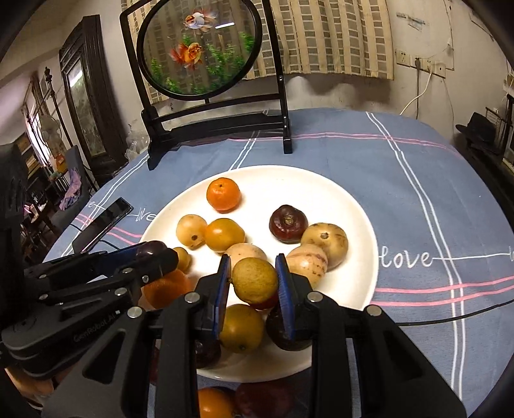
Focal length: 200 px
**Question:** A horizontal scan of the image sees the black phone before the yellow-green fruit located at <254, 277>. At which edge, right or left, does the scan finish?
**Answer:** Right

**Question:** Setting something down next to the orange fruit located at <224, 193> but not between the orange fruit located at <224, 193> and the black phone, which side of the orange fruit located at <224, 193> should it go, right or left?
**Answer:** Right

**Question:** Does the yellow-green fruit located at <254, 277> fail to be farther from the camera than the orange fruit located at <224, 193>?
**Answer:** Yes

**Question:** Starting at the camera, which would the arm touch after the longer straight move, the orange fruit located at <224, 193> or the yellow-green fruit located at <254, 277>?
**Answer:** The orange fruit

